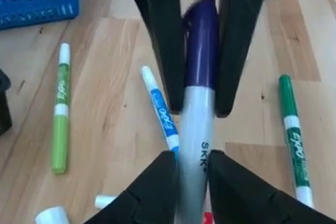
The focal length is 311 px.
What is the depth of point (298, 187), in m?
0.21
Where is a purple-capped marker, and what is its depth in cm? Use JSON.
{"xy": [193, 118], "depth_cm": 10.5}
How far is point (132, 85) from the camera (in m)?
0.28
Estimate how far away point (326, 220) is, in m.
0.06
